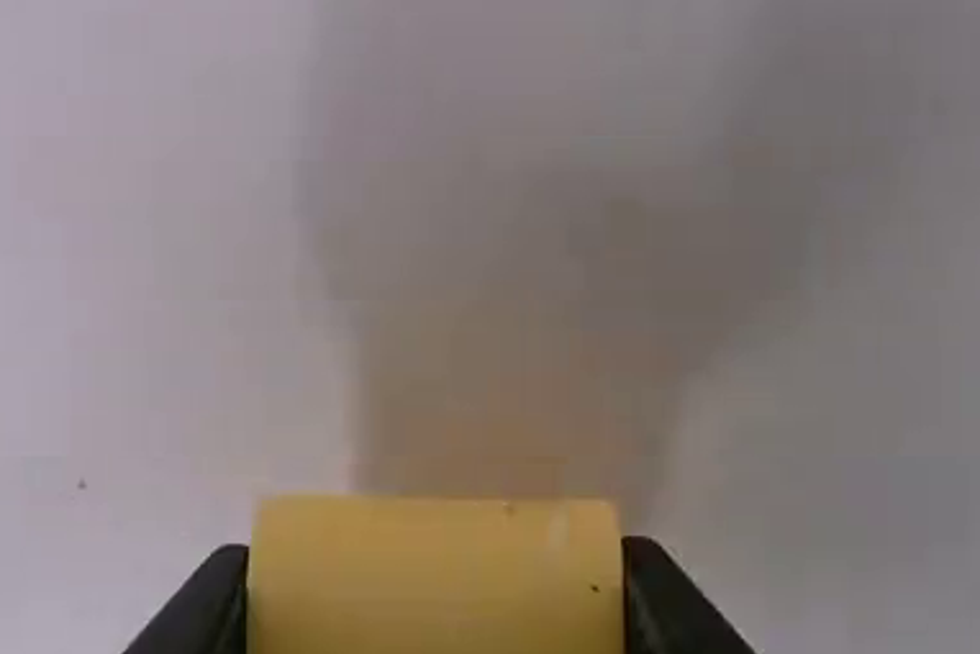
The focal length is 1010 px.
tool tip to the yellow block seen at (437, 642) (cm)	1
